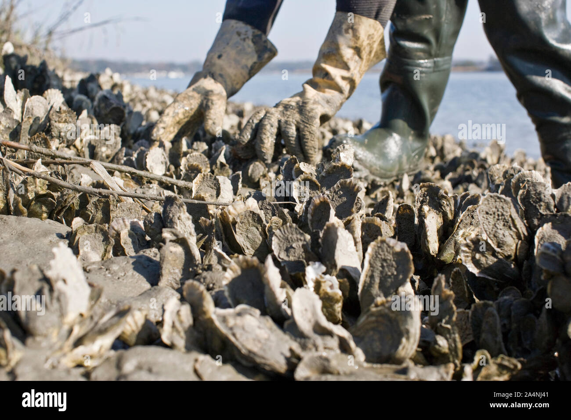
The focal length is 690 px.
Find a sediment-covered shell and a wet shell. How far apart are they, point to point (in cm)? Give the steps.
Sediment-covered shell: at (433, 216), depth ≈ 84.6 cm
Wet shell: at (384, 270), depth ≈ 72.7 cm
Gap in the image plane ≈ 9.4 cm
Depth gap = 84.6 - 72.7 = 11.9 cm
Straight-line distance = √(gap in the image plane² + depth gap²) = √(9.4² + 11.9²) = 15.2 cm
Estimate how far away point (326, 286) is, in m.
0.712
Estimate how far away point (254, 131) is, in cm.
121.5
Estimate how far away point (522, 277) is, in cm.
76.5
